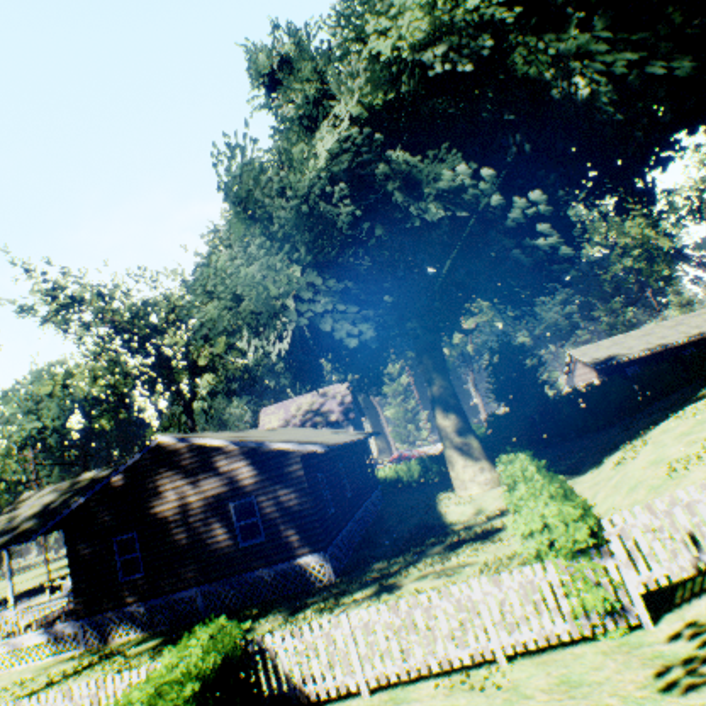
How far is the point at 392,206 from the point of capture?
66.1ft

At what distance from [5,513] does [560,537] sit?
25.6 m

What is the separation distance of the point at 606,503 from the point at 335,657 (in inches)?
413

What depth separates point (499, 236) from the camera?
19.8 meters

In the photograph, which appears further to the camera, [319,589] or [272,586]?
[272,586]

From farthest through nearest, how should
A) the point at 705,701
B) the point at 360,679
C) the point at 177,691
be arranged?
the point at 360,679 > the point at 177,691 > the point at 705,701

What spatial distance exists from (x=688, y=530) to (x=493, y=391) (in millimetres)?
34383

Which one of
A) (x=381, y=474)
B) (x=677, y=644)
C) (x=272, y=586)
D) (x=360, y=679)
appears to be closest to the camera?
(x=677, y=644)

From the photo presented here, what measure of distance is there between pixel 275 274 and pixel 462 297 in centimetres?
932

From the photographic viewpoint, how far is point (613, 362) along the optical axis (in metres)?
51.5

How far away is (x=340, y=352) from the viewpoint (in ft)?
99.5

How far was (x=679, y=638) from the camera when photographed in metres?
9.74

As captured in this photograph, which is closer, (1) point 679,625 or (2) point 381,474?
(1) point 679,625

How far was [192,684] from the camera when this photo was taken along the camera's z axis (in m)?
9.00

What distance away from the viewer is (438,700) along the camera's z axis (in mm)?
9987

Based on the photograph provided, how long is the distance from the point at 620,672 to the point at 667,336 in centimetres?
5033

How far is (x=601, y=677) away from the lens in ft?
30.4

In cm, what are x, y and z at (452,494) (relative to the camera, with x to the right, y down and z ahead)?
(491, 705, 2971)

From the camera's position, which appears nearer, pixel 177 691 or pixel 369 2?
pixel 177 691

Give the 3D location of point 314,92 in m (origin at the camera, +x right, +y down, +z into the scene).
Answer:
(-1.88, -12.67, 24.87)

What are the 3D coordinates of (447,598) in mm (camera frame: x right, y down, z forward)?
(1639, 4376, 10777)

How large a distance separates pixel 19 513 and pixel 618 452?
26.5 meters

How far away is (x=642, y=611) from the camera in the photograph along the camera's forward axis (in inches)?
408
